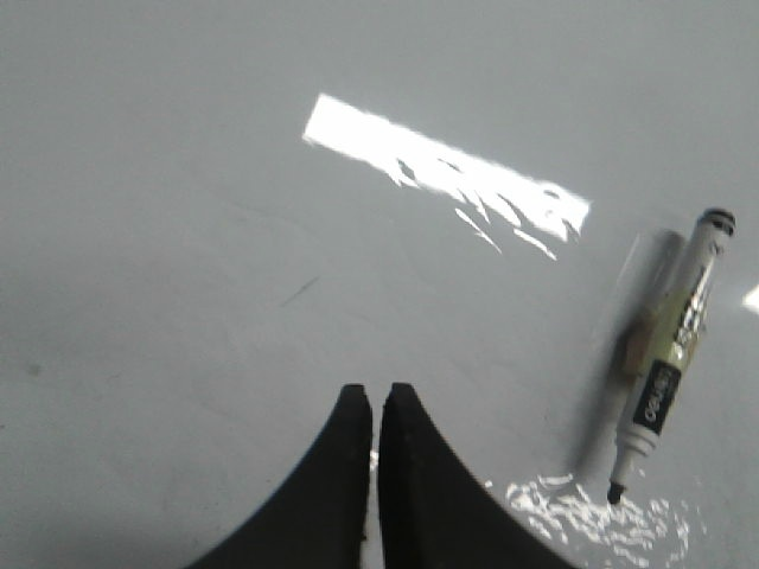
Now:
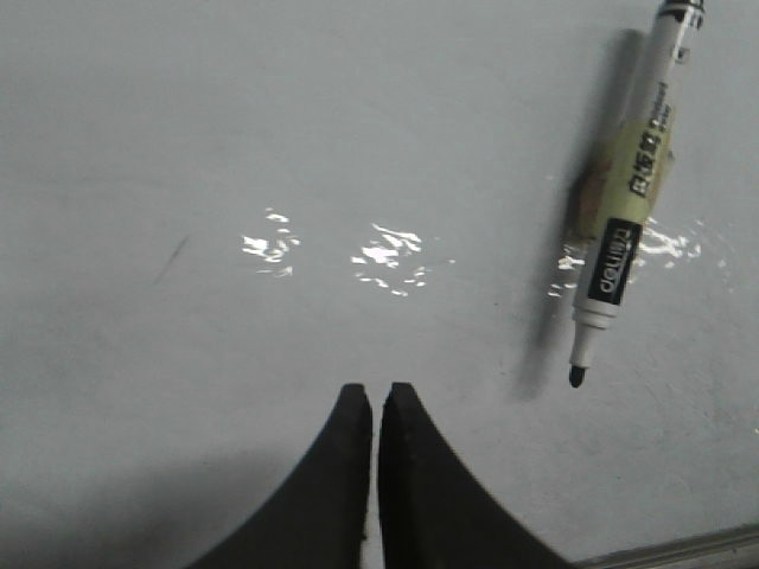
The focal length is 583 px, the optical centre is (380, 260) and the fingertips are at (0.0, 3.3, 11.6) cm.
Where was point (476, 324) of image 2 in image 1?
[526, 430]
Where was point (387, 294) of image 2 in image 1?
[457, 376]
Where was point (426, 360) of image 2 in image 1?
[478, 449]
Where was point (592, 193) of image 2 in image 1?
[639, 341]
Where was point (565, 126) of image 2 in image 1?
[620, 286]
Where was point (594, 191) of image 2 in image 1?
[641, 339]
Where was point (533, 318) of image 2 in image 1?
[574, 441]
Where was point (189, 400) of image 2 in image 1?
[275, 414]
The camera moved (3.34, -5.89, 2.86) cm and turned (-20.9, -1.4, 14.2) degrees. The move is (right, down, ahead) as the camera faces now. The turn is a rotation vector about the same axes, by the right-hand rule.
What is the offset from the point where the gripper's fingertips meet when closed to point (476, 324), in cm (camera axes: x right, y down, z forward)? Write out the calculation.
Same point in image 1: (526, 430)
Lens distortion: small
With the camera's turn undone = (526, 430) rotated by (20.9, 1.4, -14.2) degrees = (548, 173)
Disparity in y = 173 - 324 = -151 px
Pixels from centre = 173 - 260 = -87 px
Depth = (focal length × move down - pixels from centre × move ahead) / disparity = (583 × (-5.89) - (-87) × 2.86) / (-151) = (-3433.87 - (-248.82)) / (-151) = -3185.05 / (-151) = 21.1 cm
Right of the camera = (x - centre x) × depth / focal length = (476 - 380) × 21.1 / 583 = 3.5 cm
Down from the camera = (y - centre y) × depth / focal length = (324 - 260) × 21.1 / 583 = 2.3 cm
Offset = (right, down, depth) - fingertips = (3.5, 2.3, 21.1) - (0.0, 3.3, 11.6) = (3.5, -1.0, 9.5) cm
Between the fingers? no
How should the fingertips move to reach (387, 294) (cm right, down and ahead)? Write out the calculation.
Same point in image 1: (457, 376)
Lens distortion: small
With the camera's turn undone = (457, 376) rotated by (20.9, 1.4, -14.2) degrees = (471, 139)
Disparity in y = 139 - 294 = -155 px
Pixels from centre = 139 - 260 = -121 px
Depth = (focal length × move down - pixels from centre × move ahead) / disparity = (583 × (-5.89) - (-121) × 2.86) / (-155) = (-3433.87 - (-346.06)) / (-155) = -3087.81 / (-155) = 19.9 cm
Right of the camera = (x - centre x) × depth / focal length = (387 - 380) × 19.9 / 583 = 0.2 cm
Down from the camera = (y - centre y) × depth / focal length = (294 - 260) × 19.9 / 583 = 1.2 cm
Offset = (right, down, depth) - fingertips = (0.2, 1.2, 19.9) - (0.0, 3.3, 11.6) = (0.2, -2.1, 8.3) cm
Between the fingers? no
